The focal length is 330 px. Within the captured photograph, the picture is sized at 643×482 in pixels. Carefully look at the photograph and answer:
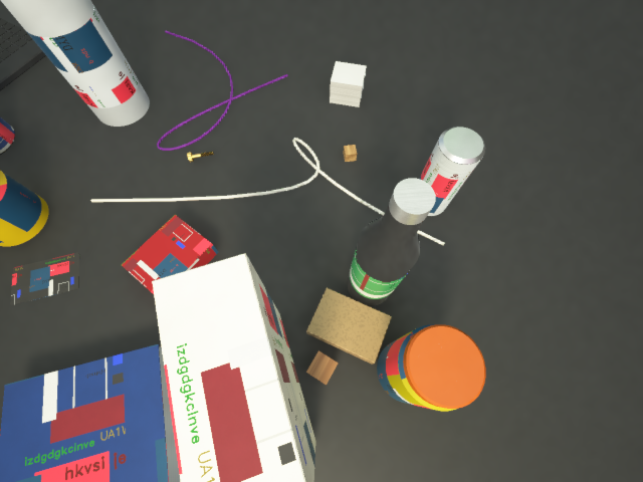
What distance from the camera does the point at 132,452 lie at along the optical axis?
1.125 feet

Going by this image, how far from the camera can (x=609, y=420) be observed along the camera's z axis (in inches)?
15.32

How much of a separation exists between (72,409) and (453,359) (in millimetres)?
393

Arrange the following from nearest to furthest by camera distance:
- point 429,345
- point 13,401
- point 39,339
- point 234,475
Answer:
point 234,475, point 429,345, point 13,401, point 39,339

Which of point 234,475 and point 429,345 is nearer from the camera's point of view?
point 234,475

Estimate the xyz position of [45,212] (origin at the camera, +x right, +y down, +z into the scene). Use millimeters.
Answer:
(-393, -41, 476)

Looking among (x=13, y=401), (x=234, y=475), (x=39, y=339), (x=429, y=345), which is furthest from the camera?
(x=39, y=339)

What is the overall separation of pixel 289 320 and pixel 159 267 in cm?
17.9

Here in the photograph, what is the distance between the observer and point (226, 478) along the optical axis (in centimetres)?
17.9

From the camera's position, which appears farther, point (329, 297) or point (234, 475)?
point (329, 297)

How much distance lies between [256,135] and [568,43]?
0.622 metres

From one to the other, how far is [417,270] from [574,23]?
24.99 inches

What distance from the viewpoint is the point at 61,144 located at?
21.17 inches

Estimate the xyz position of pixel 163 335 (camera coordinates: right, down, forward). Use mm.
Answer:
(-98, 59, 208)

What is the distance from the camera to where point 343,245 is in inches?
18.61

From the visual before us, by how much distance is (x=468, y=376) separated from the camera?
0.274 meters

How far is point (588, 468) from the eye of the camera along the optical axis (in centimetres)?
37.0

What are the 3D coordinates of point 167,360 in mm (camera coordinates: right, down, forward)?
(-93, 73, 202)

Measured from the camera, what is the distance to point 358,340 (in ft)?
1.308

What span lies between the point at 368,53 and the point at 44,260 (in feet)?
2.048

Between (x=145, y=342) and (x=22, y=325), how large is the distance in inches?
6.35

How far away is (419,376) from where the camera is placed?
0.273 m
